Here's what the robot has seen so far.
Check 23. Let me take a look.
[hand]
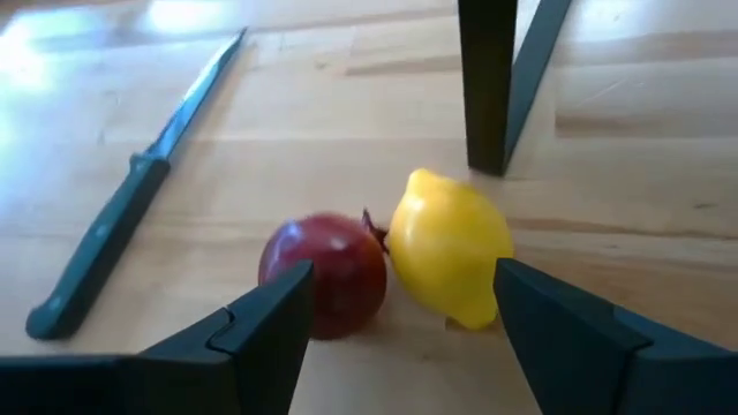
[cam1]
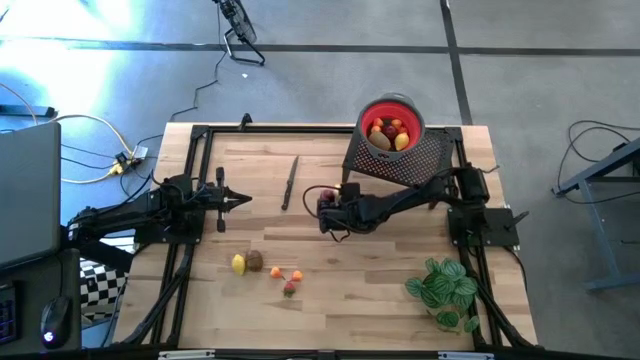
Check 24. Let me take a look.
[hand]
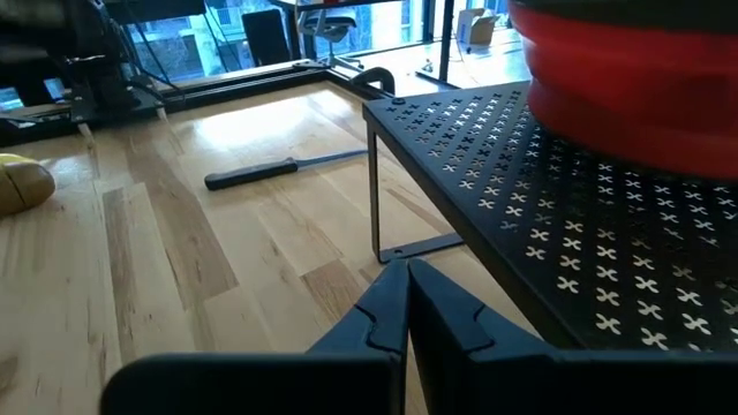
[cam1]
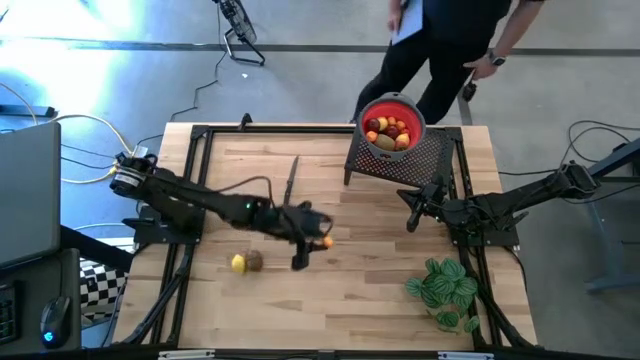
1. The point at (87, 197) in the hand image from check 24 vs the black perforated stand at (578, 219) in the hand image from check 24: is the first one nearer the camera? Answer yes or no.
no
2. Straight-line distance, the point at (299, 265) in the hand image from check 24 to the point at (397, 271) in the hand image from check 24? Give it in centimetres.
24.1
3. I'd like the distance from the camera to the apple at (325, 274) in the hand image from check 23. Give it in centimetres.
12.5
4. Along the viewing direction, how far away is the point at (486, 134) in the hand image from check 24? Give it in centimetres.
21.0
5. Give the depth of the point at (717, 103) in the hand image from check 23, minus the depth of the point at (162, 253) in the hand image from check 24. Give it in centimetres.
-17.2
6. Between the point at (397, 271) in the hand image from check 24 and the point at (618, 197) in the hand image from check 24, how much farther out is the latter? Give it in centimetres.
6.3
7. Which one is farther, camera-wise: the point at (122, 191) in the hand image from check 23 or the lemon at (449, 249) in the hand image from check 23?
point at (122, 191) in the hand image from check 23
